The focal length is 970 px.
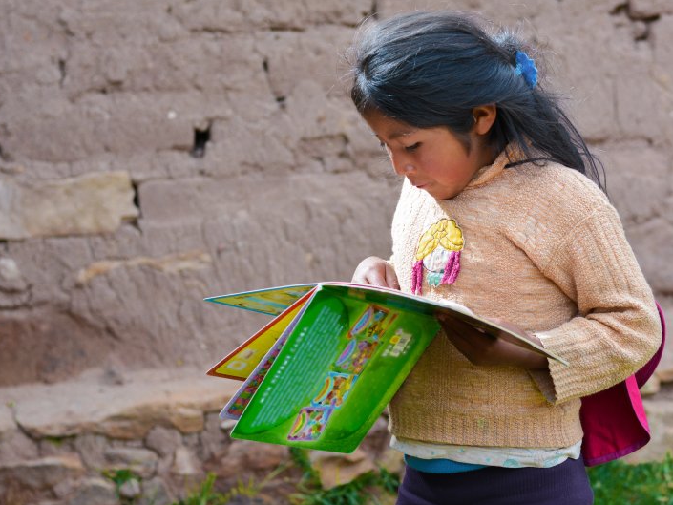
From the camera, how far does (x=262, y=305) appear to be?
178 centimetres

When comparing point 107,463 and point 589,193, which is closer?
point 589,193

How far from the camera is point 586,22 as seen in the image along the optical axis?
11.9ft

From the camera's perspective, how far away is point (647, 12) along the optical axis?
12.1 ft

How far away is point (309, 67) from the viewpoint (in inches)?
134

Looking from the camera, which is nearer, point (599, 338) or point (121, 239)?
point (599, 338)

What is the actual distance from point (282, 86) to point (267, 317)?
2.64 feet

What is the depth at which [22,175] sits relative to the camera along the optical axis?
3.22 metres

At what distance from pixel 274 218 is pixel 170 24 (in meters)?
0.74

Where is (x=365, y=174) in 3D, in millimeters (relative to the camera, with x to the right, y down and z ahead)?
(102, -279, 3462)

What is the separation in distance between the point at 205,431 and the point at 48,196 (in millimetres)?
944

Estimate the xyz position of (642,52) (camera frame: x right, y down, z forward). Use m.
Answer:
(1.17, -0.76, 3.68)

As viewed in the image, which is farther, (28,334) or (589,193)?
(28,334)

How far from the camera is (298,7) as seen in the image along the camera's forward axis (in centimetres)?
339

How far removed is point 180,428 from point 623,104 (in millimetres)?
2021

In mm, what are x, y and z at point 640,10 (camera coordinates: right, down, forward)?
(1155, -919, 3682)

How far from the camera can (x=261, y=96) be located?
3354mm

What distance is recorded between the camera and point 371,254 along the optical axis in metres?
3.41

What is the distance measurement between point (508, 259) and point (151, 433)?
1.82 meters

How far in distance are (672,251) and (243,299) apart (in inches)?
97.5

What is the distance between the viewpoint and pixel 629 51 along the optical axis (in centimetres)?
367
